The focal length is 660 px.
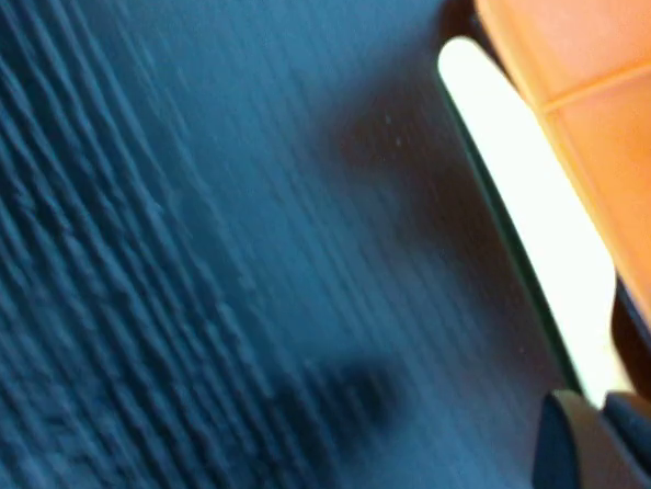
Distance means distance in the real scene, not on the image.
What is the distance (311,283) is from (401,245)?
27 mm

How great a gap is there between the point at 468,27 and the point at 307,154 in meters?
0.06

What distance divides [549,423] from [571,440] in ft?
0.04

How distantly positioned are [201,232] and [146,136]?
0.02 metres

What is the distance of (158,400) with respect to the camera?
144 mm

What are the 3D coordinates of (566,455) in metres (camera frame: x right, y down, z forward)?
(0.035, 0.031, 0.097)

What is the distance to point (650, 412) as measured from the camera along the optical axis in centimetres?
10.4

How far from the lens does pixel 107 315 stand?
142 mm

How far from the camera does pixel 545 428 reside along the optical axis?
11.2 centimetres

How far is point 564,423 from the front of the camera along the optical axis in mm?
102

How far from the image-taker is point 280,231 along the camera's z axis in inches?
6.26

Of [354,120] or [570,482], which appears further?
[354,120]

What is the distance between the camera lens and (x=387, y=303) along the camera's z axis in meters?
0.17

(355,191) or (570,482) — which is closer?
(570,482)

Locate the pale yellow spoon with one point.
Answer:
(525, 195)

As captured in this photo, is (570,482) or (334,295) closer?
(570,482)

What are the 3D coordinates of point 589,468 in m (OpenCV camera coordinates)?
(0.035, 0.030, 0.088)

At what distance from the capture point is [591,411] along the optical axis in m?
0.10
